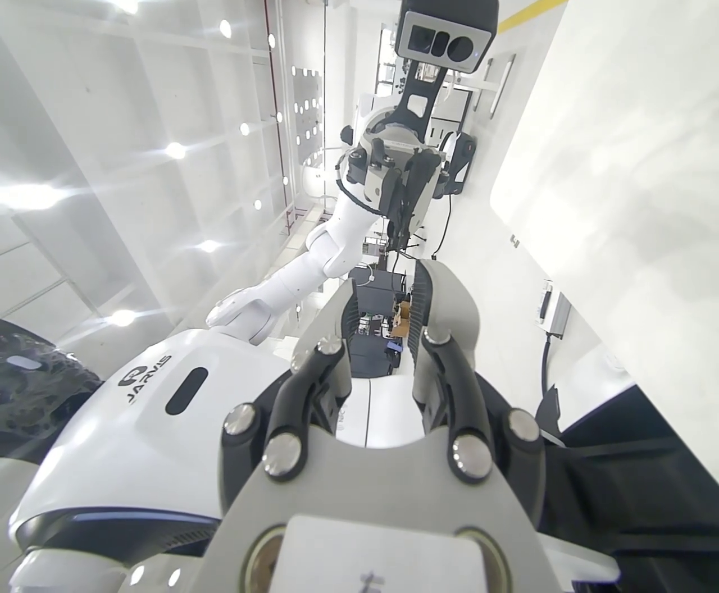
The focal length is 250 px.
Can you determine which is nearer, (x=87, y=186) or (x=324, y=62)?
(x=87, y=186)

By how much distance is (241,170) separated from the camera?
18.777 ft

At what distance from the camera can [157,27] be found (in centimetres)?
379.0

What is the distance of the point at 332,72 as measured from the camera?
6105mm

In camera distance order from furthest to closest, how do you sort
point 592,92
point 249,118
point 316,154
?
point 316,154 > point 249,118 > point 592,92

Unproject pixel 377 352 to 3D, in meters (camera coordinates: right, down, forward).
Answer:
(-0.076, 1.557, 5.174)

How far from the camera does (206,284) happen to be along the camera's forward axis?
209.37 inches

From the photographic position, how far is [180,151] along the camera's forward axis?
4.42 meters

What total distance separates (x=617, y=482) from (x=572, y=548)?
198 millimetres

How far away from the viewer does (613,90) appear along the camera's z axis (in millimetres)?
338

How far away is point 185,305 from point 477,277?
549.4 cm

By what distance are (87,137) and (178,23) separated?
243.3cm

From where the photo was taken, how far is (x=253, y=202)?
6193 mm

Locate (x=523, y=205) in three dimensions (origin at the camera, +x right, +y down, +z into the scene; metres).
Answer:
(0.290, -0.147, 0.509)

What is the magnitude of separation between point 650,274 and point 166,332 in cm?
634.8

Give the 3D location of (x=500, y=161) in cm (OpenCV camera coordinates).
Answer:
(102.5, -99.8, 215.1)

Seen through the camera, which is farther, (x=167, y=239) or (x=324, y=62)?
(x=324, y=62)

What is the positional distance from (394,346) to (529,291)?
12.916 feet

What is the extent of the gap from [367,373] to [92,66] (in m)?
6.22

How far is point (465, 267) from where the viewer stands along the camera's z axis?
2.56 m

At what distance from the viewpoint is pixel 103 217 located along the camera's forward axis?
3.68 meters

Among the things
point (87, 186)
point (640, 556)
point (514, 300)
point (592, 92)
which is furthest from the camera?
point (87, 186)

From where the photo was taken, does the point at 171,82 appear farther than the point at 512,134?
Yes
